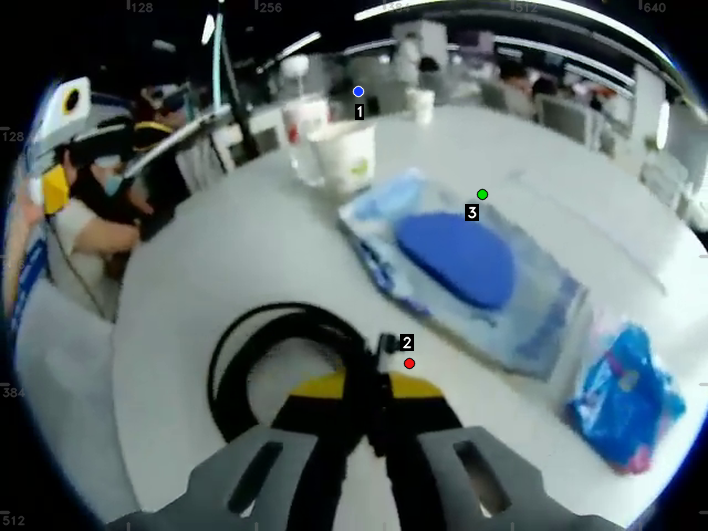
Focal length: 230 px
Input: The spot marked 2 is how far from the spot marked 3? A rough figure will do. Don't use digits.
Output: Twenty-one centimetres.
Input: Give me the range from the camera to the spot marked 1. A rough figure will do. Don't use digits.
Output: Three hundred twenty-eight centimetres.
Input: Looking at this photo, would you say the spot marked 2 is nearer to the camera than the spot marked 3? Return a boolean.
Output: True
